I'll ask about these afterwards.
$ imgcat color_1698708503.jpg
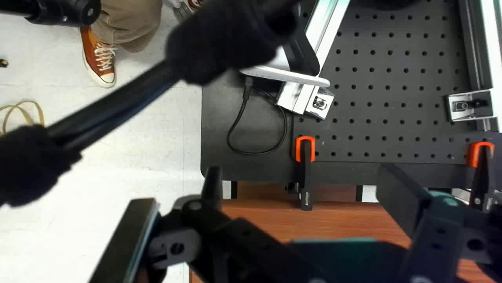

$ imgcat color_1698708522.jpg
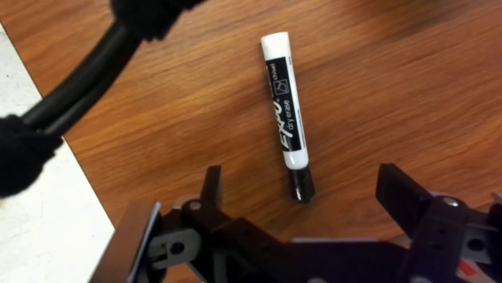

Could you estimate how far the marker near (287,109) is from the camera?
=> ~0.192m.
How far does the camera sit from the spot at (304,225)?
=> ~0.222m.
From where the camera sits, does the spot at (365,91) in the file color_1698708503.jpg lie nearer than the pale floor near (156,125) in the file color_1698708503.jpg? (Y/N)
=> Y.
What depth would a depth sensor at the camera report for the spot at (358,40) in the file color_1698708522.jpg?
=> ~0.193m.
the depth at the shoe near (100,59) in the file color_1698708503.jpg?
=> ~1.097m.
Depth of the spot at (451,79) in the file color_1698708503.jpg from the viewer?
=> ~0.444m.
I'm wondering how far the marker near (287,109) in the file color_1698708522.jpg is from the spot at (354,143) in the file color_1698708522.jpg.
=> ~0.057m.
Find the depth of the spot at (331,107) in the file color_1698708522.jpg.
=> ~0.203m.
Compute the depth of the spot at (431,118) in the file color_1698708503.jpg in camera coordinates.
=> ~0.445m.
